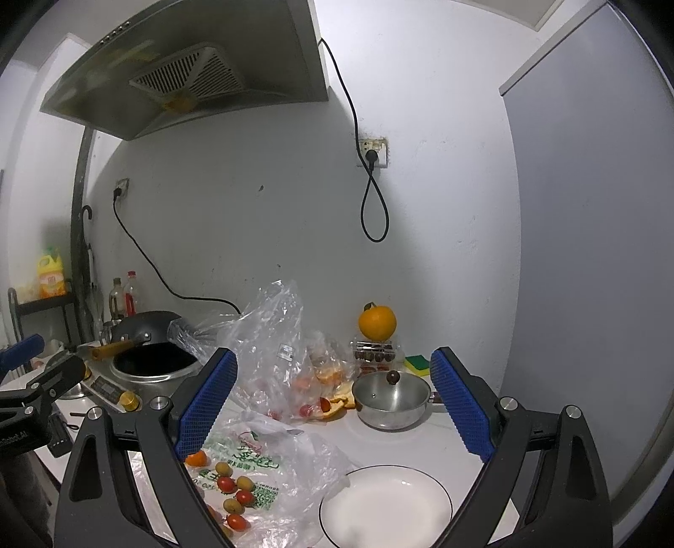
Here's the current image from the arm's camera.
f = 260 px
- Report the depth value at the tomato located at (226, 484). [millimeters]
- 272 mm
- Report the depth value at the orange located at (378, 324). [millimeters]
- 628 mm
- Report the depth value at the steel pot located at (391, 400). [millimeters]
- 522 mm
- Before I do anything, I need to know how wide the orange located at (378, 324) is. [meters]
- 0.095 m
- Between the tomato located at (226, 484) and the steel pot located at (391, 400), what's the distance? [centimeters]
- 38.7 cm
